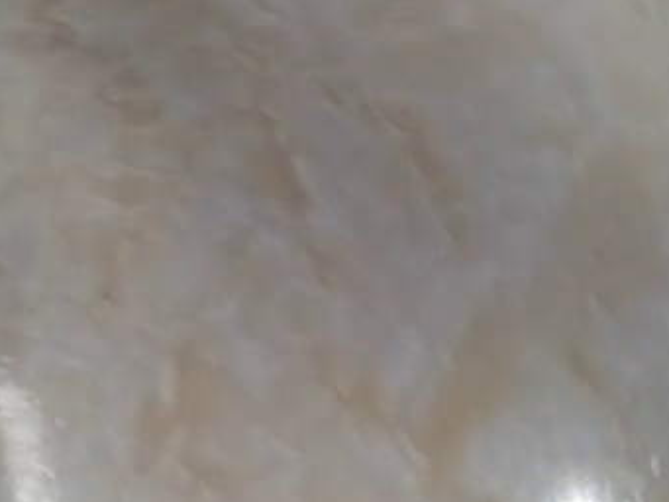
From the camera, how far is the spot at pixel column 197, row 389? Measure in cm.
Answer: 33.8cm.
Now find how far the spot at pixel column 656, row 85 is from the spot at pixel column 297, row 440. Measure in cm.
Answer: 18.8cm.
between the spot at pixel column 656, row 85 and the spot at pixel column 650, row 371 which is further from camera
Answer: The spot at pixel column 656, row 85.
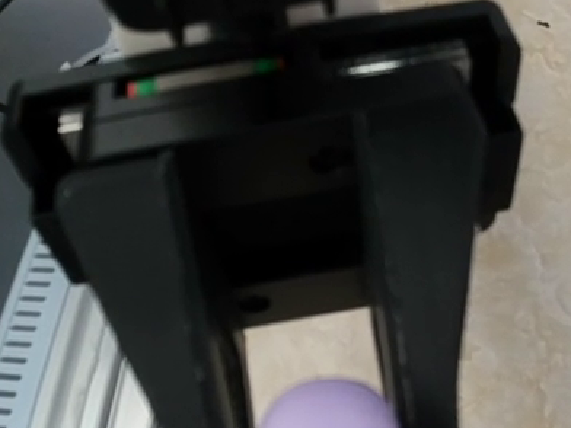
From the camera, how far is the spot at pixel column 261, row 169? Measure in cm.
Answer: 13.2cm.
Now find how far the spot at pixel column 395, row 210 is from the spot at pixel column 40, row 22. Measure in cm.
Answer: 60.2cm.
between the spot at pixel column 302, row 297 and the spot at pixel column 395, row 210 which is further from camera
Answer: The spot at pixel column 302, row 297.
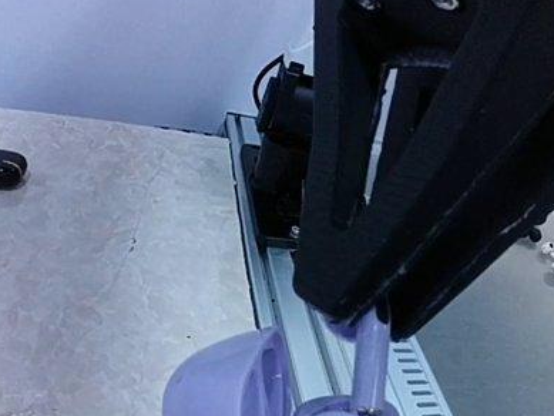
From the camera, how far is the spot at pixel column 395, row 329? Measure in cm.
Answer: 9.9cm.
Now find how far the spot at pixel column 396, row 57 is from the spot at pixel column 380, row 355. Measure in cm.
Answer: 6.4cm.
between the spot at pixel column 380, row 355 and the spot at pixel column 188, row 69 which is further from camera
Answer: The spot at pixel column 188, row 69.
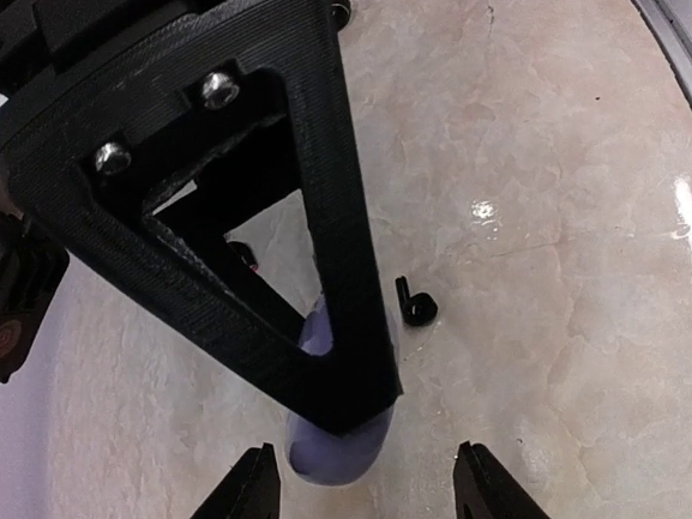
From the camera, how far is the spot at pixel column 206, row 469? Measure in cm.
Answer: 26.5cm.
Now find how far the spot at pixel column 206, row 469 is from the spot at pixel column 311, row 486. Measure in cm.
Answer: 9.5cm.
between the spot at pixel column 536, row 333 and the spot at pixel column 404, row 336 which is further from camera
Answer: The spot at pixel column 404, row 336.
